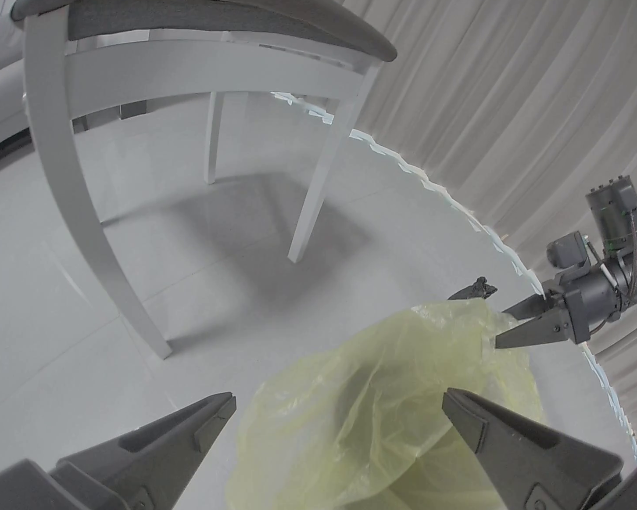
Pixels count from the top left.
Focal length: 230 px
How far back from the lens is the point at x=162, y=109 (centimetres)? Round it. 95 cm
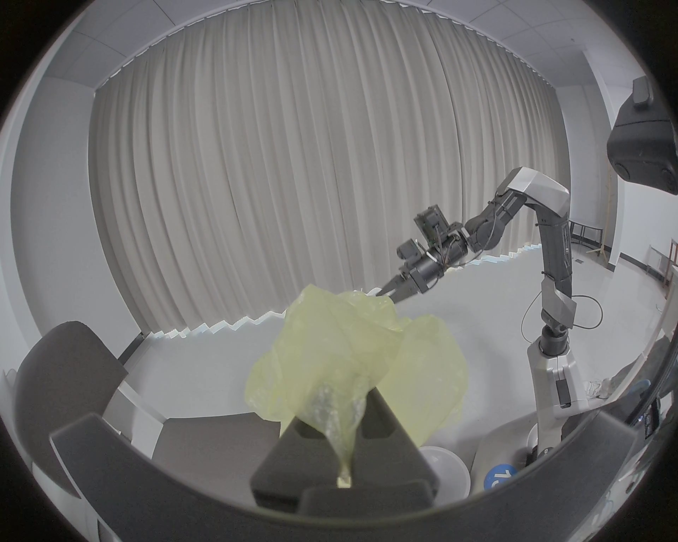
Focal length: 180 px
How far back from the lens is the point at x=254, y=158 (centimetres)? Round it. 107 cm
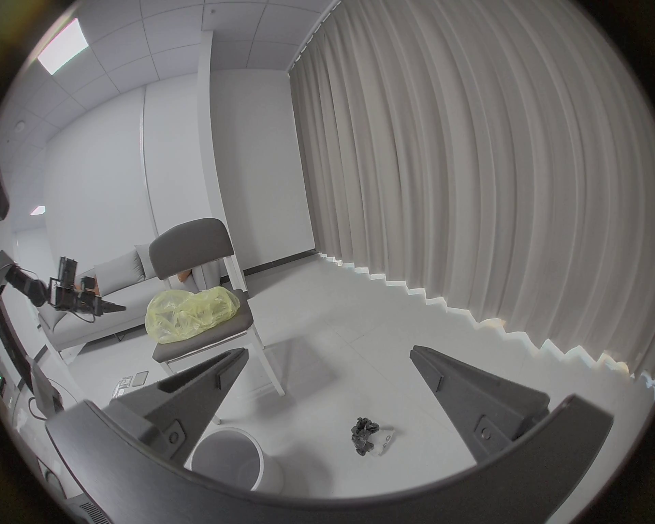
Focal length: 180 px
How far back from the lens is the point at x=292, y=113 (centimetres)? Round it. 188 cm
